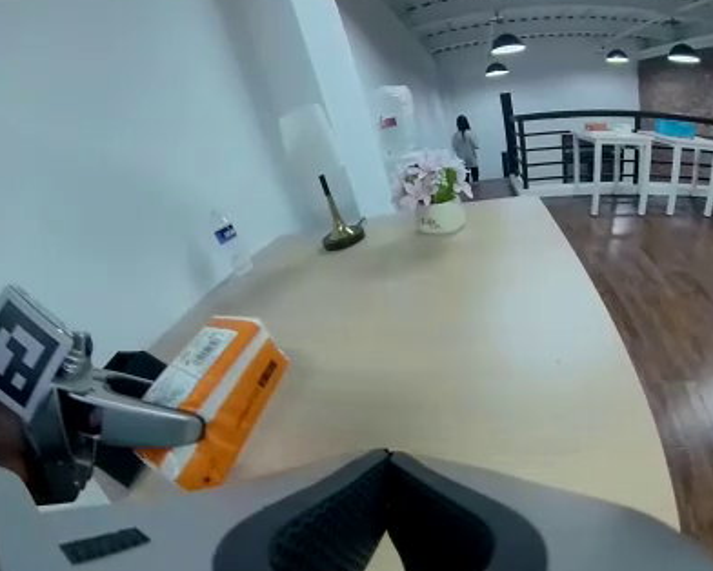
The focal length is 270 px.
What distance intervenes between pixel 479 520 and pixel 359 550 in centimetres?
5.3

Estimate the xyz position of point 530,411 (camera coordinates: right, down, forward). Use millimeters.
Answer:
(170, 123, 219)

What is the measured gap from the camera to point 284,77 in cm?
111.2

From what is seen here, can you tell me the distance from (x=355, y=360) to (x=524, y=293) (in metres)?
0.28

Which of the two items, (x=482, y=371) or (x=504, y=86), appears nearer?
(x=482, y=371)

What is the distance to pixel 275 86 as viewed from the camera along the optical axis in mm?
1145

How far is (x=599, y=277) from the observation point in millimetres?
1507

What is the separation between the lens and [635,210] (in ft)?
7.13

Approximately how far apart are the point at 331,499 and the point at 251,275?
33.66 inches

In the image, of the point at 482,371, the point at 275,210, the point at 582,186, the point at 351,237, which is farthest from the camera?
the point at 582,186

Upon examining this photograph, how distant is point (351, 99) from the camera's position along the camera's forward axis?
1354mm

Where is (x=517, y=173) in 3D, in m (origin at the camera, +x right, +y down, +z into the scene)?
(2.588, -1.933, 3.971)

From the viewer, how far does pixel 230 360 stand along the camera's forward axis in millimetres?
227

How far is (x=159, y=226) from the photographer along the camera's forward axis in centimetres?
74.7

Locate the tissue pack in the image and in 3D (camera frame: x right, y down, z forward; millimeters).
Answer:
[219,373], at (-118, 72, 218)

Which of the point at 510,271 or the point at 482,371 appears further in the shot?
the point at 510,271

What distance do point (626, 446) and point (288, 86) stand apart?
5.036ft

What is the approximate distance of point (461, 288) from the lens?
1.446 ft
